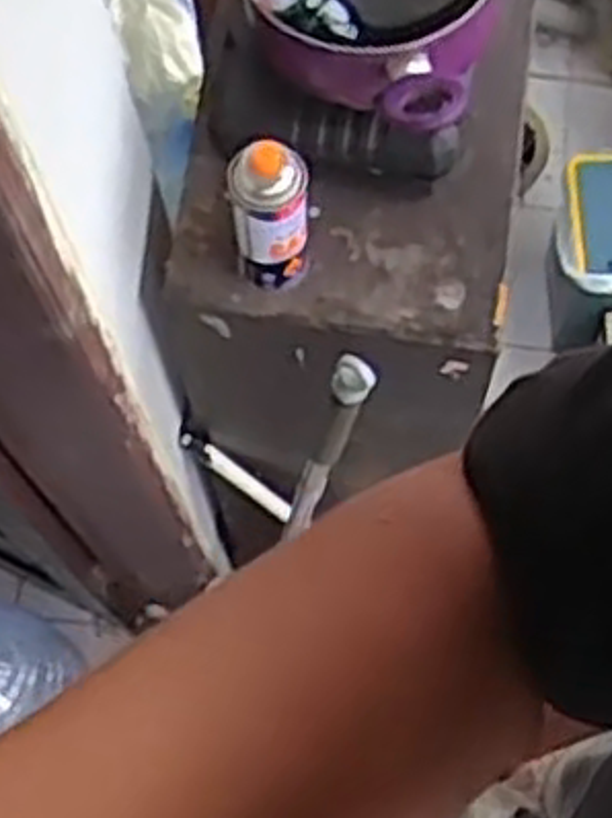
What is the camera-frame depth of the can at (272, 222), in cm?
121.2
